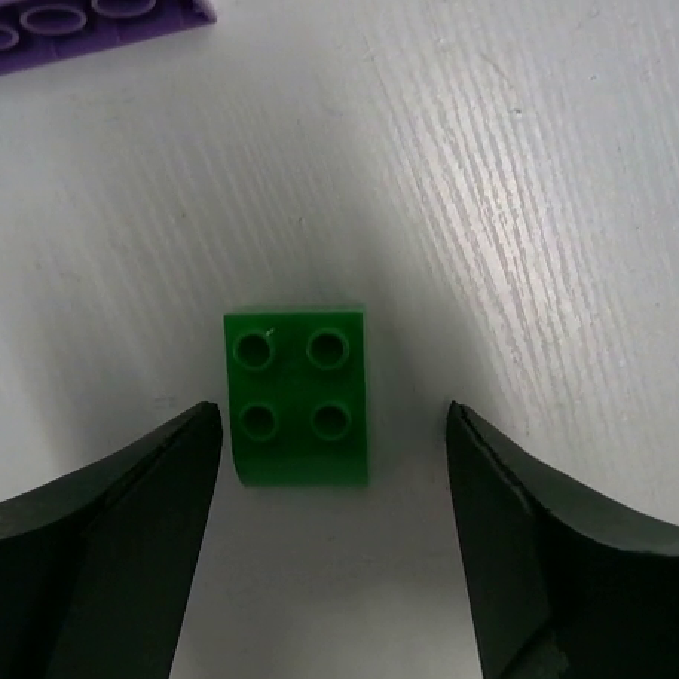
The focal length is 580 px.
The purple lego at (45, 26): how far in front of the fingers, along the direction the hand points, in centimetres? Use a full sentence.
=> For the fingertips to be even with the purple lego at (45, 26), the arm must advance 5.1 centimetres.
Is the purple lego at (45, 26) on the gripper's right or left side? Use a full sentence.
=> The lateral correction needed for the purple lego at (45, 26) is to the left.
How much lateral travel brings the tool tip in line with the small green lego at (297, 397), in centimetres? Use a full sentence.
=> The sideways correction needed to align the end effector with the small green lego at (297, 397) is 0.7 centimetres to the left.
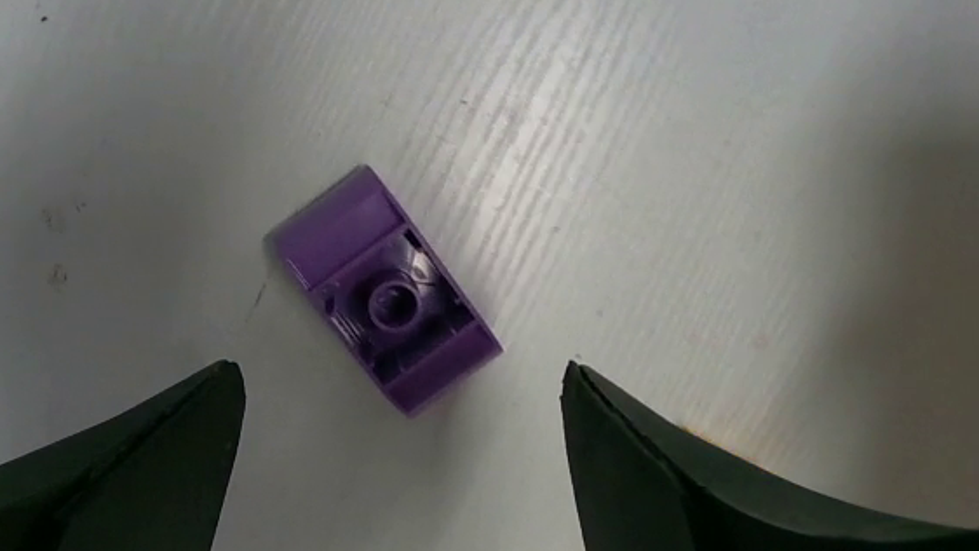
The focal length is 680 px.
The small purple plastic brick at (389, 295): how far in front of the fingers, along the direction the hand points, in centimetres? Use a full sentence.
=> For the fingertips to be even with the small purple plastic brick at (389, 295), the arm must advance 2.7 centimetres.
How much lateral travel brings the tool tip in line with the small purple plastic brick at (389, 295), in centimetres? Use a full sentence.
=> The sideways correction needed to align the end effector with the small purple plastic brick at (389, 295) is 0.4 centimetres to the left.
